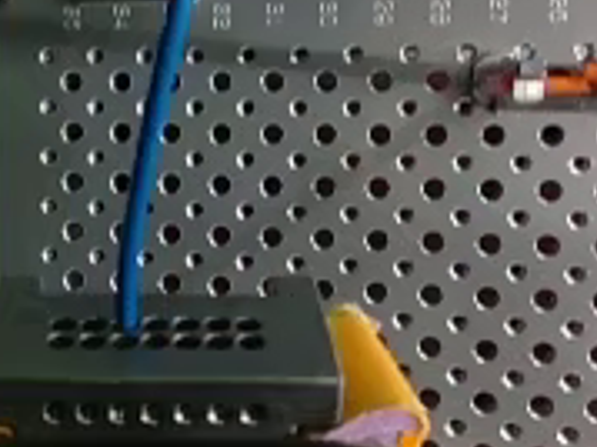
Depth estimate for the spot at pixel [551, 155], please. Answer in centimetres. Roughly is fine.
Maybe 38 centimetres.
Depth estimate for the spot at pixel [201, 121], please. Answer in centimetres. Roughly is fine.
Maybe 39 centimetres.
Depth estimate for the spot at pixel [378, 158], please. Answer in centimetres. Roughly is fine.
Maybe 39 centimetres.
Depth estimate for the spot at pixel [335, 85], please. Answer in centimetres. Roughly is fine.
Maybe 39 centimetres.
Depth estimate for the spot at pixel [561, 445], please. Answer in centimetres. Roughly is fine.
Maybe 40 centimetres.
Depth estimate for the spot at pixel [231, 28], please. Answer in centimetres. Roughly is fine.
Maybe 38 centimetres.
